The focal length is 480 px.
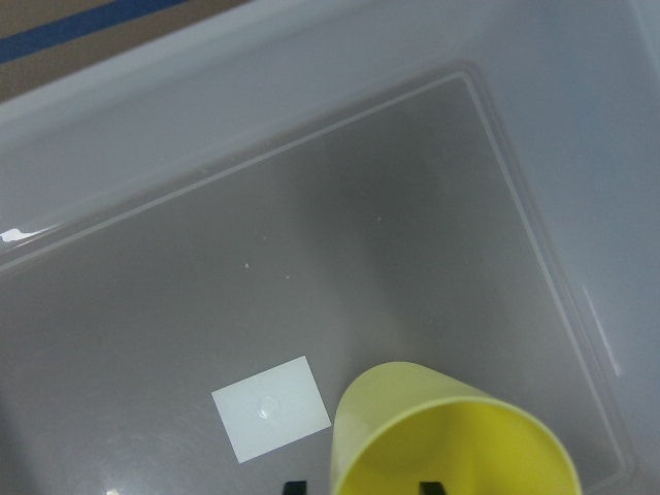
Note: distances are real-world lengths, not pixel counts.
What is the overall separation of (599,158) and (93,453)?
24.5 centimetres

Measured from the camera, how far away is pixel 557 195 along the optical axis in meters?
0.22

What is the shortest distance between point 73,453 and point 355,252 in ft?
0.51

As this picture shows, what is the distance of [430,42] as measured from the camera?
22.1 cm

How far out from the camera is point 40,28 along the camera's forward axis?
0.681 feet

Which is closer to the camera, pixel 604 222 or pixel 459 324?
pixel 604 222

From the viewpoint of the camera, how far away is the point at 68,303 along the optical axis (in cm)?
21.0

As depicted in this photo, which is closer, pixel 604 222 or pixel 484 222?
pixel 604 222

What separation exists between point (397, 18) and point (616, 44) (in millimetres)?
100

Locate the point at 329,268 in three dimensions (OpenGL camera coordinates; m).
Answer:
(0.000, -0.008, -0.220)

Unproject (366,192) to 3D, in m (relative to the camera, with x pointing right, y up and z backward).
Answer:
(0.017, 0.027, -0.220)

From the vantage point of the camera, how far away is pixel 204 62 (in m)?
0.21

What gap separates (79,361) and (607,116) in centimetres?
23.3

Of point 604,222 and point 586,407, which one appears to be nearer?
point 604,222

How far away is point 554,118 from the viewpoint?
19.8cm

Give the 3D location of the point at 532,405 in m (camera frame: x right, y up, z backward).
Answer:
(0.096, -0.074, -0.229)

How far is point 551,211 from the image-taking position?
226 mm

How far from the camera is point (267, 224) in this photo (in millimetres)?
217

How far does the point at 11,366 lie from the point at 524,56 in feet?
0.85

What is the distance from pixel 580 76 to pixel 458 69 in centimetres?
6.1

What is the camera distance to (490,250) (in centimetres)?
22.5
